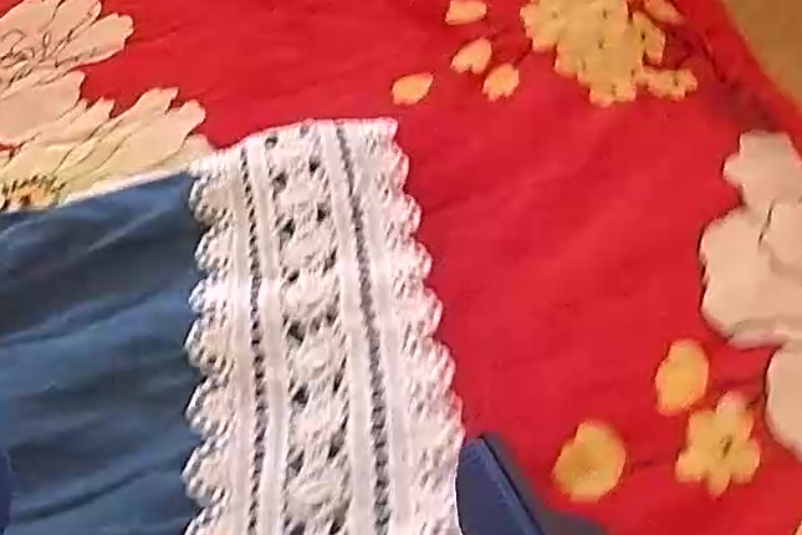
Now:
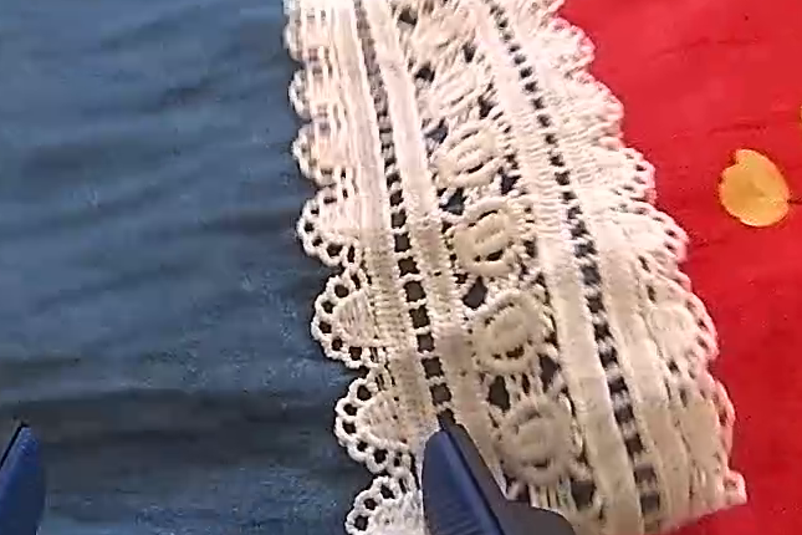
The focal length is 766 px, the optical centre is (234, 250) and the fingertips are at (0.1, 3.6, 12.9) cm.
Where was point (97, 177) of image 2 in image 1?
[37, 475]
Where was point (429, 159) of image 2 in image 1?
[284, 491]
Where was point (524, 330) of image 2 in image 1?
out of view
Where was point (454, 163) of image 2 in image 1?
[301, 499]
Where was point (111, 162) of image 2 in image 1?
[47, 461]
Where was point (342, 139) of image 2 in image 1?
[225, 461]
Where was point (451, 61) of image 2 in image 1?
[322, 390]
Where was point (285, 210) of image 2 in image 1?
[174, 530]
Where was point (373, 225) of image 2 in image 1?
out of view
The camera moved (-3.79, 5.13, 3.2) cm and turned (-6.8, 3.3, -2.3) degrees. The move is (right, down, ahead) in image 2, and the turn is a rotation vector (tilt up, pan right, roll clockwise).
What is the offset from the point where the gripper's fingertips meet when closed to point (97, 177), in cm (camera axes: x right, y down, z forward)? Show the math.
In image 1: (37, 475)
Lens distortion: too large to triangulate
Estimated depth: about 16.8 cm
Right of the camera = (x - centre x) * depth / focal length = (97 - 234) * 16.8 / 766 = -3.0 cm
Down from the camera = (y - centre y) * depth / focal length = (177 - 250) * 16.8 / 766 = -1.6 cm
From the fingertips = (right, down, depth) - fingertips = (-3.0, -1.6, 16.8) - (0.1, 3.6, 12.9) = (-3.1, -5.2, 3.9) cm
If I closed now, would that point be between the fingertips? no
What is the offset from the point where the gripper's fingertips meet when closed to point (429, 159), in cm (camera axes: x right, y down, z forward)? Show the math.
In image 1: (284, 491)
Lens distortion: small
Corrected for the turn = (284, 491) rotated by (6.8, -3.3, 2.3) degrees = (231, 395)
Disparity in y = 395 - 159 = 236 px
Pixels from centre = 395 - 250 = 145 px
Depth = (focal length * move down - pixels from centre * move ahead) / disparity = (766 * 5.13 - 145 * 3.2) / 236 = (3929.58 - 464) / 236 = 3465.58 / 236 = 14.7 cm
Right of the camera: about 3.9 cm
Down from the camera: about -1.8 cm
From the fingertips = (right, down, depth) - fingertips = (3.9, -1.8, 14.7) - (0.1, 3.6, 12.9) = (3.8, -5.4, 1.8) cm
If I closed now, would that point be between the fingertips? no
